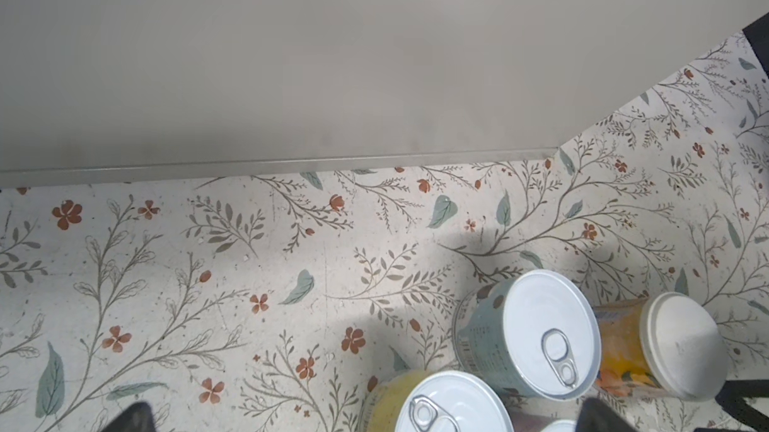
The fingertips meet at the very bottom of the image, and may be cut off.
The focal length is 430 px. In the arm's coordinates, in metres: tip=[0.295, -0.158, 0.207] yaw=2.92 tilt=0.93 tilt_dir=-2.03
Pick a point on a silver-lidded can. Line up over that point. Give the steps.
Silver-lidded can: pixel (529, 342)
Where the gripper would land: (265, 403)
Gap right in the picture: about 0.154 m
Gap up in the picture: about 0.031 m
Picture right, in the arm's axes = (cos(yaw), sin(yaw)) = (cos(2.92), sin(2.92)) = (-0.976, 0.220)
Picture up, in the arm's axes = (-sin(yaw), cos(yaw)) = (-0.220, -0.976)
Move = gap right * picture right + gap up * picture up = 0.154 * (-0.976, 0.220) + 0.031 * (-0.220, -0.976) = (-0.157, 0.004) m
New position = tip + move = (0.295, -0.158) + (-0.157, 0.004) = (0.138, -0.154) m
Distance to move = sqrt((-0.157)^2 + 0.004^2) = 0.157 m
Lined up before the move (within 0.02 m)? 0.157 >= 0.02, so no
